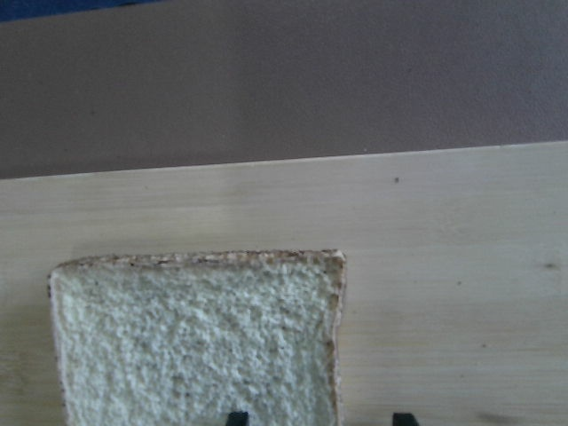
**Question:** Give the 3D distance separating pixel 291,375 and pixel 513,139.
**Answer:** Around 12.4 centimeters.

**Question:** Find the distance between pixel 421,333 and the camera.
**Answer:** About 15.2 centimeters from the camera.

**Question:** What's the camera's distance to pixel 66,369?
**Answer:** 15.6 centimeters or so.

